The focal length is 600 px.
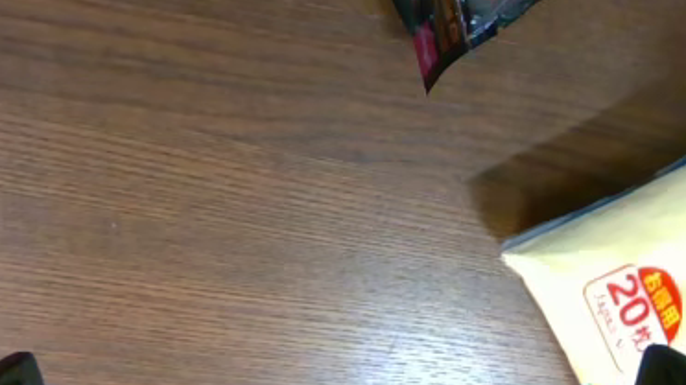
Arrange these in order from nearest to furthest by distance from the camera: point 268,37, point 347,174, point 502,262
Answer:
point 268,37 < point 347,174 < point 502,262

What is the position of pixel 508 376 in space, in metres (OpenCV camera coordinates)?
(0.068, 0.076, 0.249)

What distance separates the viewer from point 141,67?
17.9 cm

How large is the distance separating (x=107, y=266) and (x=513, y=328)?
15.5cm

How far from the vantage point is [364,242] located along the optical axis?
0.704ft

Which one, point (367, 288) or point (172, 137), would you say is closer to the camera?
point (172, 137)

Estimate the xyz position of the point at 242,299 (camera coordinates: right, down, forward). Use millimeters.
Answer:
(-35, 37, 212)

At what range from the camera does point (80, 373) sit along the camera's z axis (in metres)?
0.208

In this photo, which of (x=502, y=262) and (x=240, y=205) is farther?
(x=502, y=262)

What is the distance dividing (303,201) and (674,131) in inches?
5.67

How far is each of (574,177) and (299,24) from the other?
4.62 inches

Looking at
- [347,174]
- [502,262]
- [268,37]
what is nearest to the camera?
[268,37]

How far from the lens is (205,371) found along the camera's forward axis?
218 mm

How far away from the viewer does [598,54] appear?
209 millimetres

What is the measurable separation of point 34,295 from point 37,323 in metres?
0.010

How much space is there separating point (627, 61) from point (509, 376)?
0.133 meters

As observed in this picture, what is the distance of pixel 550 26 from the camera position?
0.202m

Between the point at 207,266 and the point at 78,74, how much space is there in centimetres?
7.4

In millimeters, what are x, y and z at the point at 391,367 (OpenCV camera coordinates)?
(19, 68, 235)

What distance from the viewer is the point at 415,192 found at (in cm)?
21.2

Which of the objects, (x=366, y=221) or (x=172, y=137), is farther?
(x=366, y=221)

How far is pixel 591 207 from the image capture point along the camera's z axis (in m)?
0.213

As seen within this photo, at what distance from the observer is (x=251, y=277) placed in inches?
8.26
